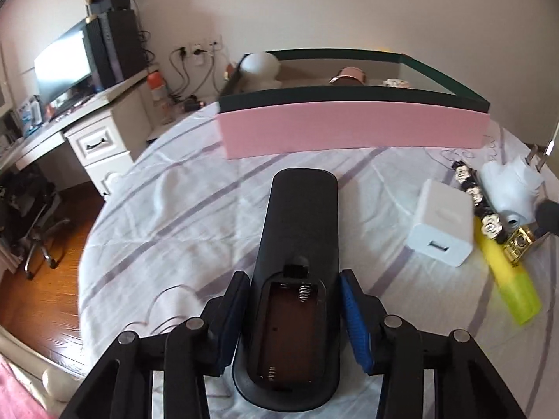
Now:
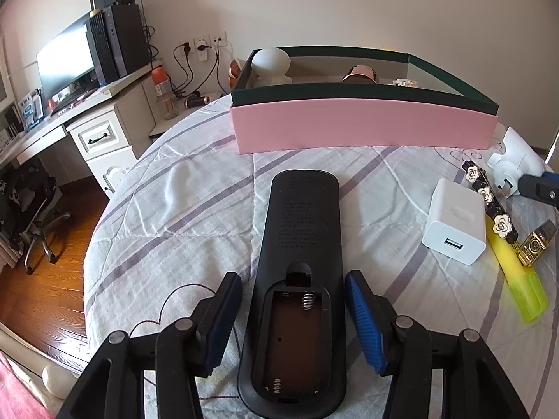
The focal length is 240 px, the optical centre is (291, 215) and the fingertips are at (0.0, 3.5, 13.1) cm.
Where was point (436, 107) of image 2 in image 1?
[427, 107]
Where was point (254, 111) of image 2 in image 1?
[241, 116]
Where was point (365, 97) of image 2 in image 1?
[353, 99]
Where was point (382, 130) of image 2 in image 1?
[370, 131]
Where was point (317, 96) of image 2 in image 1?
[305, 99]
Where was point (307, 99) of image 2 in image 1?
[294, 103]
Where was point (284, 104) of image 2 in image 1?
[271, 108]
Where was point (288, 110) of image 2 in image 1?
[275, 114]
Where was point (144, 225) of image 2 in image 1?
[134, 231]
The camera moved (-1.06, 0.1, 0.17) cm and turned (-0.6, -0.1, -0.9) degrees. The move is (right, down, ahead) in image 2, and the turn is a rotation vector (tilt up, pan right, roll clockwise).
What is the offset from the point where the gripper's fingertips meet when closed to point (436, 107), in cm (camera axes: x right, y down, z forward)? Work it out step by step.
In image 1: (427, 107)
Lens distortion: too large to triangulate
Depth by eye: about 17.4 cm
Right of the camera: about 13.3 cm
Down from the camera: about -9.9 cm
Offset = (right, down, depth) - fingertips = (13.3, -9.9, 17.4) - (0.0, 3.5, 13.1) = (13.3, -13.4, 4.3) cm
Would closing now pinch that exact spot? no
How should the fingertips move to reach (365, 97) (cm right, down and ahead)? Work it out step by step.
In image 1: (353, 99)
Lens distortion: too large to triangulate
Depth by eye: about 17.2 cm
Right of the camera: about 6.0 cm
Down from the camera: about -9.7 cm
Offset = (right, down, depth) - fingertips = (6.0, -9.7, 17.2) - (0.0, 3.5, 13.1) = (6.0, -13.2, 4.1) cm
Would closing now pinch that exact spot? no
